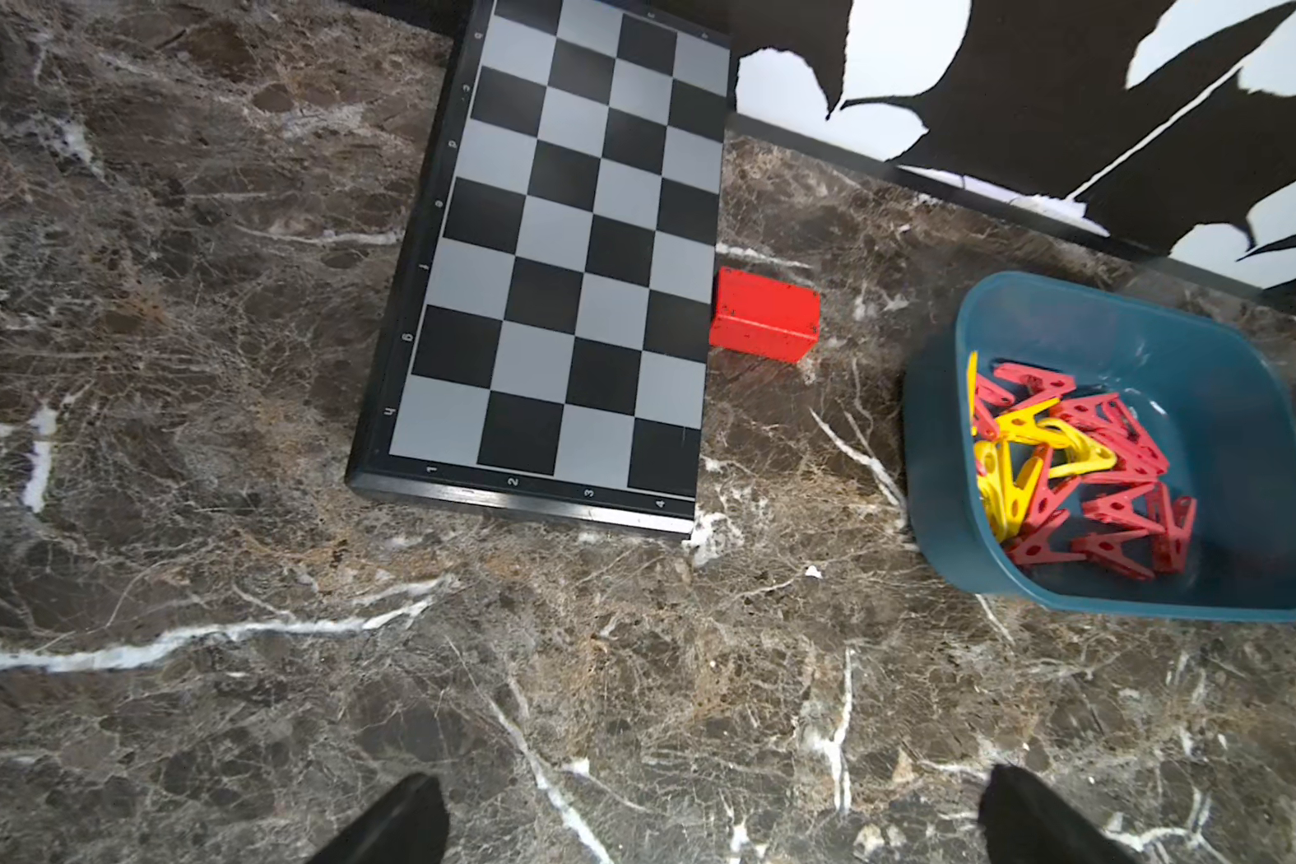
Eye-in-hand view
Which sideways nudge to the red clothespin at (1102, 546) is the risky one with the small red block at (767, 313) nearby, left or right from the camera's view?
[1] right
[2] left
2

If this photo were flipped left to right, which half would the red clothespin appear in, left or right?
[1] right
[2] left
2

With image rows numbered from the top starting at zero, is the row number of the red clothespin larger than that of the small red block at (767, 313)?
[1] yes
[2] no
1

